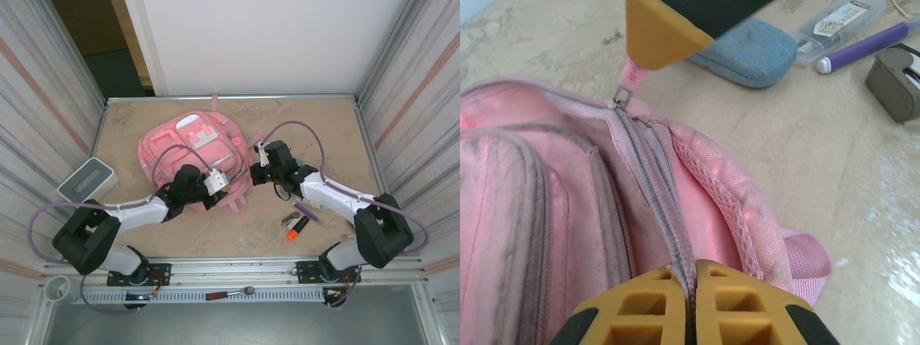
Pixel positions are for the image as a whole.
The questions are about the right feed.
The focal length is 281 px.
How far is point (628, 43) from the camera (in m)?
0.119
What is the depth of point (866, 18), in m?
0.283
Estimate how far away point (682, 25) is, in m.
0.098
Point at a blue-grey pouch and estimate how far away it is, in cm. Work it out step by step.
Position in the image: (747, 50)
Endpoints: (730, 80), (761, 20)
Size in pixels = √((761 - 730)² + (80 - 20)²) = 68 px
Real size ≈ 6.2 cm
Depth = focal length × real size / size in pixels = 281 × 6.2 / 68 = 25.6 cm
